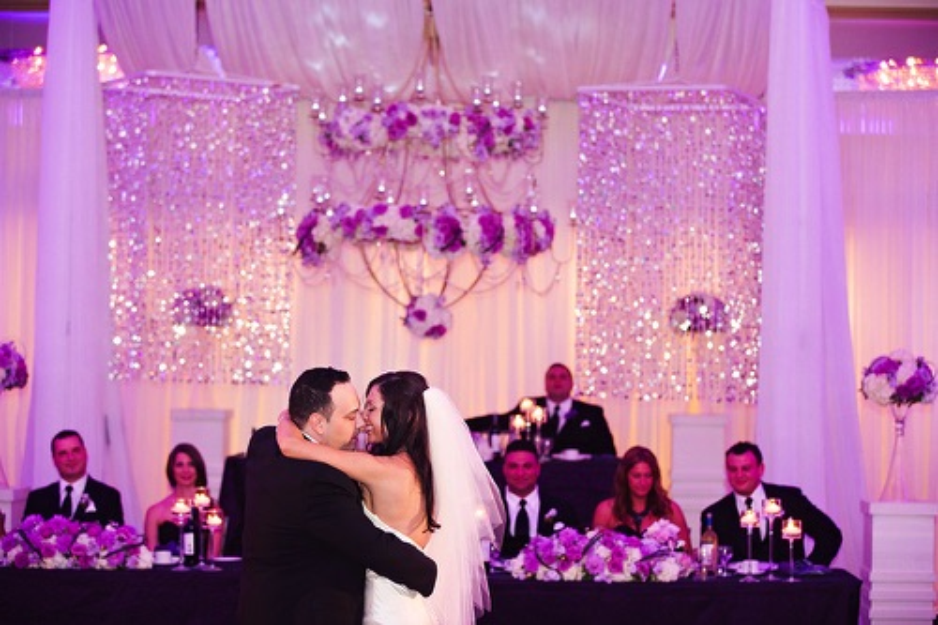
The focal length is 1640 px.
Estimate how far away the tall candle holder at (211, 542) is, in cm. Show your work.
Edges: (214, 507), (208, 570)
True size ≈ 29.2 cm
Size in pixels = √((214 − 208)² + (570 − 507)²) = 63 px
Depth = focal length × true size ÷ size in pixels = 1640 × 29.2 ÷ 63 = 760.1 cm
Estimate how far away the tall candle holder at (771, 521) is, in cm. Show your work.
Edges: (771, 497), (771, 571)
True size ≈ 33.6 cm
Size in pixels = 571 − 497 = 74 px
Depth = focal length × true size ÷ size in pixels = 1640 × 33.6 ÷ 74 = 744.6 cm
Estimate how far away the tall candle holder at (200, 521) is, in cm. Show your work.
Edges: (201, 487), (197, 564)
True size ≈ 35.4 cm
Size in pixels = √((201 − 197)² + (564 − 487)²) = 77 px
Depth = focal length × true size ÷ size in pixels = 1640 × 35.4 ÷ 77 = 754.0 cm
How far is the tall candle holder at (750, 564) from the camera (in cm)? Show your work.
Edges: (749, 507), (749, 579)
True size ≈ 33.0 cm
Size in pixels = 579 − 507 = 72 px
Depth = focal length × true size ÷ size in pixels = 1640 × 33.0 ÷ 72 = 751.7 cm
